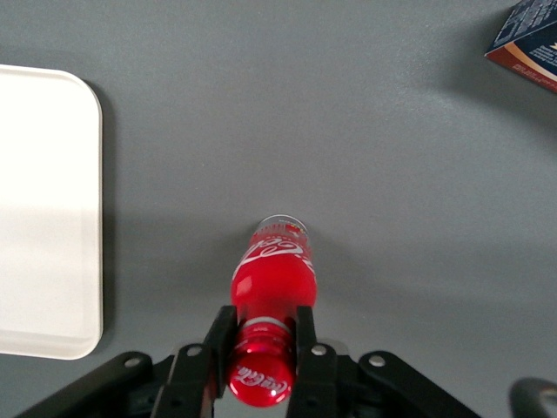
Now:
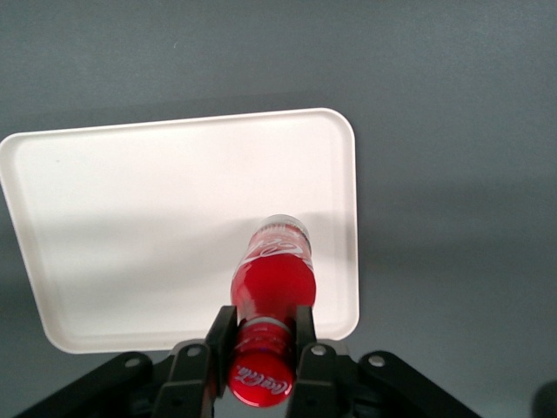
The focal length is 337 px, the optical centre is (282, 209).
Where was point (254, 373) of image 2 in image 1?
moved
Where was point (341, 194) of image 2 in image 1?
[91, 182]
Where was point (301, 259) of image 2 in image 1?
moved
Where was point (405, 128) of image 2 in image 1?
[170, 115]
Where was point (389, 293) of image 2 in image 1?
[146, 315]
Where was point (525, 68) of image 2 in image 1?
[313, 67]
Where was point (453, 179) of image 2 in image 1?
[226, 187]
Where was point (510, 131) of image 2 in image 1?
[295, 140]
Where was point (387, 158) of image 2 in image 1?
[148, 148]
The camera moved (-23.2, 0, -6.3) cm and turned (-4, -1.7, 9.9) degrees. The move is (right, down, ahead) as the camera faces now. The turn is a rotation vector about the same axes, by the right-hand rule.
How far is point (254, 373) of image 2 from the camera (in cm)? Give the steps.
Same point in image 1: it moved, so can't triangulate
Depth by eye ≈ 12.7 cm
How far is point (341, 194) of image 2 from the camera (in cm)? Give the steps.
Same point in image 1: (91, 182)
Lens distortion: small
Corrected for the turn = (91, 182) rotated by (4, 1.7, -9.9) degrees = (99, 191)
Shift in x = 99 - 341 = -242 px
Pixels from centre = 99 - 282 = -183 px
Depth = (focal length · move right - pixels from centre · move ahead) / shift = (337 · (-23.2) - (-183) · (-6.3)) / (-242) = (-7818.4 - 1152.9) / (-242) = -8971.3 / (-242) = 37.1 cm
